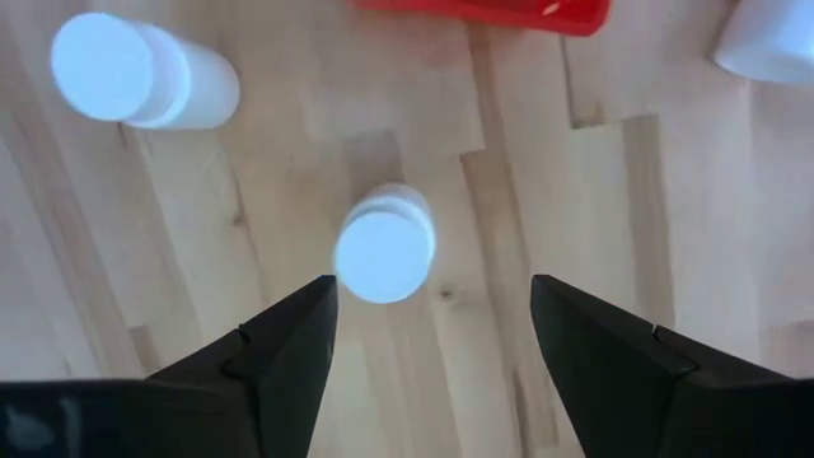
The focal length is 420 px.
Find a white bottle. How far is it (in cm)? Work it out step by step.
Pixel: (140, 78)
Edge pixels: (132, 125), (156, 27)
Size in the image = √((156 - 132)² + (125 - 27)²) = 101 px
Real size ≈ 3.7 cm
Distance = focal length × real size / size in the image = 420 × 3.7 / 101 = 15.4 cm
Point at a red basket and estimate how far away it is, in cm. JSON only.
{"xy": [564, 23], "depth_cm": 14.7}
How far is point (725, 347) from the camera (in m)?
0.231
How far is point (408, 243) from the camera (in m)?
0.152
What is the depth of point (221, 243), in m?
0.227
